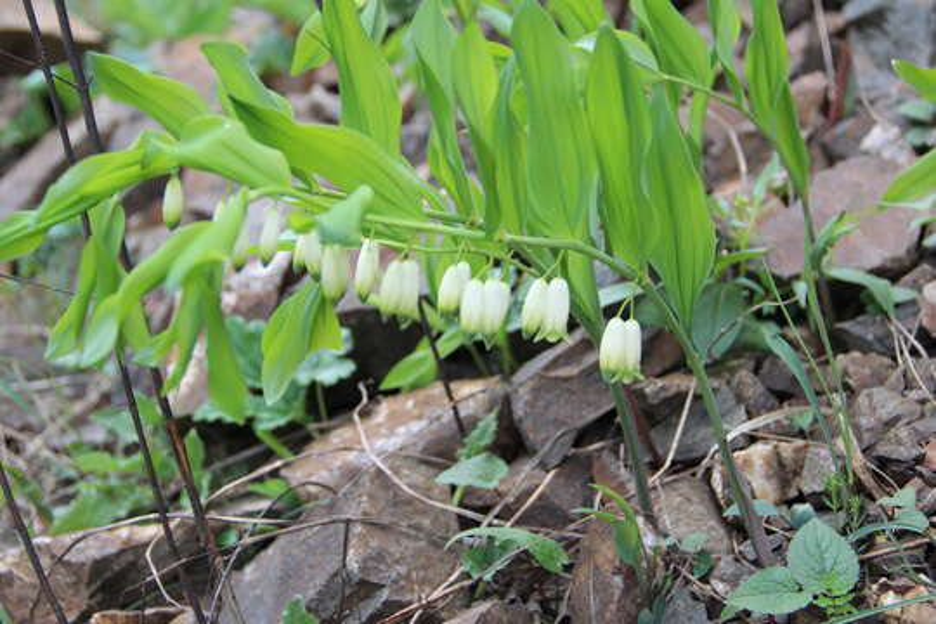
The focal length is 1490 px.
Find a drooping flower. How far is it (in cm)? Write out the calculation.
Location: (555, 311)
Opposite edges: (552, 340), (559, 278)
Size in the image = sqrt((559 - 552)^2 + (340 - 278)^2) = 62 px
Actual size ≈ 2.0 cm
Distance = focal length * actual size / size in the image = 1490 * 2.0 / 62 = 48.1 cm
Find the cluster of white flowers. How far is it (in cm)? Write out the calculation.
Location: (465, 299)
Opposite edges: (260, 247), (638, 347)
Size in the image = sqrt((638 - 260)^2 + (347 - 247)^2) = 391 px
Actual size ≈ 12.4 cm
Distance = focal length * actual size / size in the image = 1490 * 12.4 / 391 = 47.3 cm
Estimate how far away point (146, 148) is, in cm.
43.4
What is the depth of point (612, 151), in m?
0.48
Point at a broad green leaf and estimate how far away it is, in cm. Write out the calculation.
Location: (621, 148)
Opposite edges: (605, 26), (633, 266)
Size in the image = sqrt((633 - 605)^2 + (266 - 26)^2) = 242 px
Actual size ≈ 7.7 cm
Distance = focal length * actual size / size in the image = 1490 * 7.7 / 242 = 47.4 cm
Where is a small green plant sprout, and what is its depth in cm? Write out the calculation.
Location: (803, 576)
Opposite edges: (723, 614), (857, 555)
Size in the image = sqrt((857 - 723)^2 + (614 - 555)^2) = 146 px
Actual size ≈ 4.9 cm
Distance = focal length * actual size / size in the image = 1490 * 4.9 / 146 = 50.0 cm
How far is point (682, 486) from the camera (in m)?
0.61
